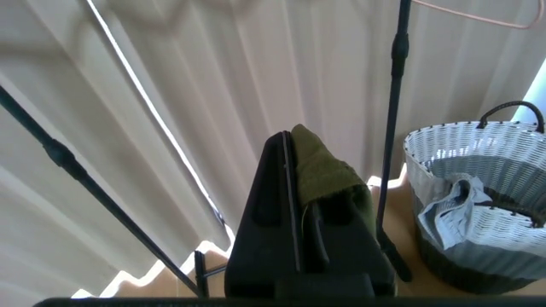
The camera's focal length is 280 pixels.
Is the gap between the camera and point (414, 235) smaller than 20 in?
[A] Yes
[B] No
[B] No
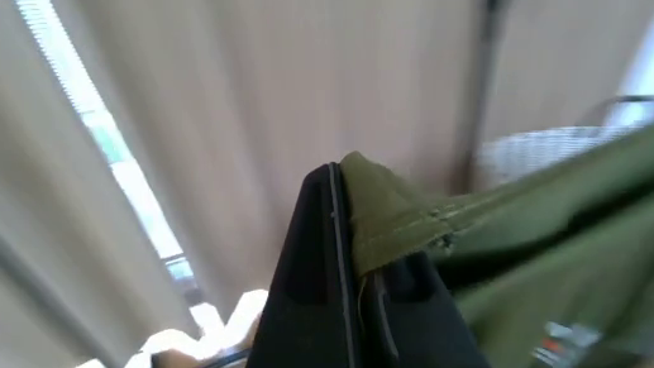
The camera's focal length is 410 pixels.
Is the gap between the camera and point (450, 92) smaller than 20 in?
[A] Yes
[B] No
[B] No
